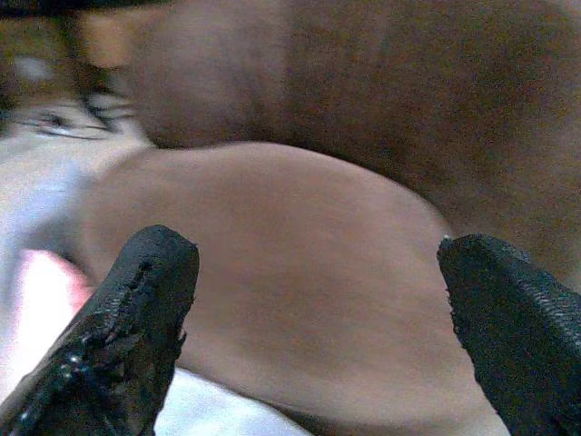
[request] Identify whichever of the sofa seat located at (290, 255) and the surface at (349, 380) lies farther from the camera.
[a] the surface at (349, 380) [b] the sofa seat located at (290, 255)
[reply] [b] the sofa seat located at (290, 255)
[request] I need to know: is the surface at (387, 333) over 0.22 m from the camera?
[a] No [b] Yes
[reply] [b] Yes
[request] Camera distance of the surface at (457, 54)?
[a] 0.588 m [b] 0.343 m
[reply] [a] 0.588 m
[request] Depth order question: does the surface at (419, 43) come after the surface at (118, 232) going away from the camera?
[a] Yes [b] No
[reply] [a] Yes
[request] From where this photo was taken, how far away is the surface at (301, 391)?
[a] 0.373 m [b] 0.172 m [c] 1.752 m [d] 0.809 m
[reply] [a] 0.373 m
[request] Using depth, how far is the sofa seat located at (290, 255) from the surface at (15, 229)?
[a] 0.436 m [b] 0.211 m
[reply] [a] 0.436 m
